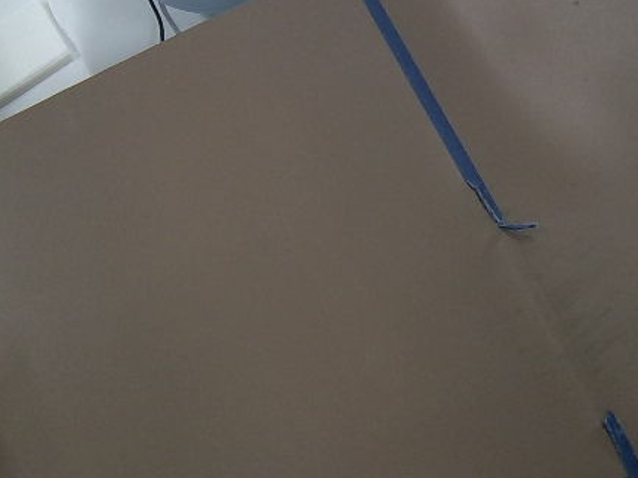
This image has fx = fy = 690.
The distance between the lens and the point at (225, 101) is 0.486 m.
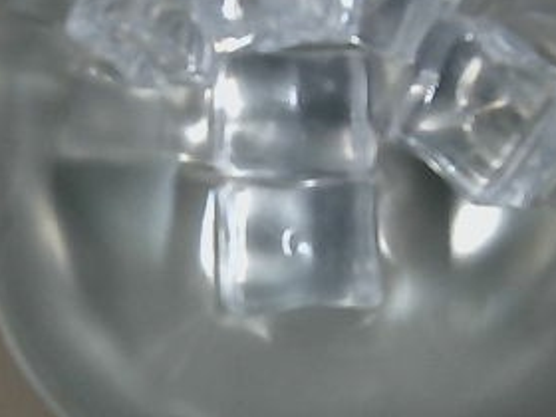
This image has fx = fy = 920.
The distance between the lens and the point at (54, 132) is 0.135 m.
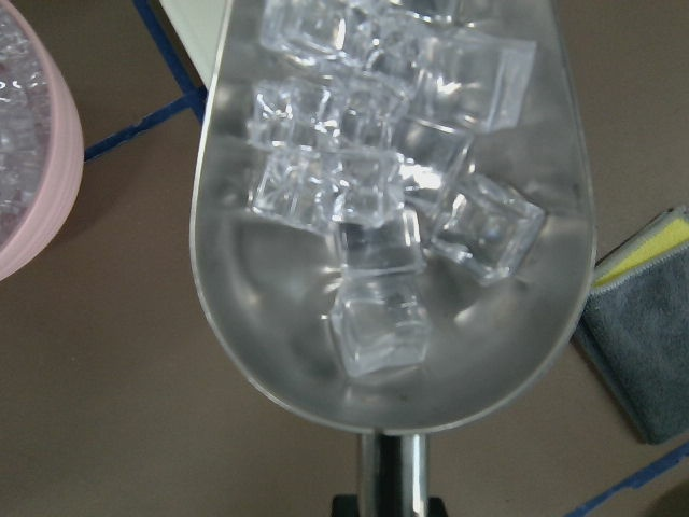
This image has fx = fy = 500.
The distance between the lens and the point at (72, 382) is 0.348 m.
